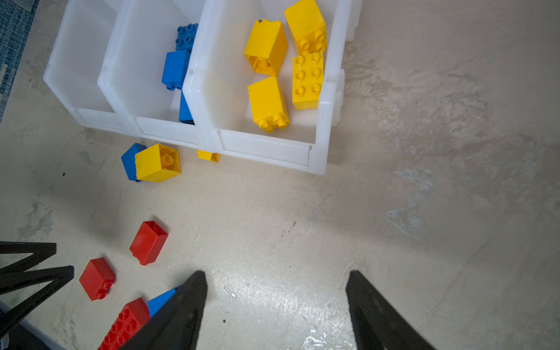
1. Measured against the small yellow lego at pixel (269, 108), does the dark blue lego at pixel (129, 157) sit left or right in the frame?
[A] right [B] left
[B] left
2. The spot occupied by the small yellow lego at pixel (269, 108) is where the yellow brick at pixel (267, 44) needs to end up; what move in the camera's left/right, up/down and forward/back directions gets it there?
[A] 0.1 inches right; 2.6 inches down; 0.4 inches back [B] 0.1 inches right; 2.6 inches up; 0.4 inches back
[A] 0.1 inches right; 2.6 inches down; 0.4 inches back
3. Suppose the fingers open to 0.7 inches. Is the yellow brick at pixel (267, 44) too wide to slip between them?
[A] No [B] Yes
[B] Yes
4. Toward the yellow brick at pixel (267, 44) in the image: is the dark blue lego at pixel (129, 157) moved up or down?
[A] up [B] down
[A] up
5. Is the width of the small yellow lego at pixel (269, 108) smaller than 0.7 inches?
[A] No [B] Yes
[A] No
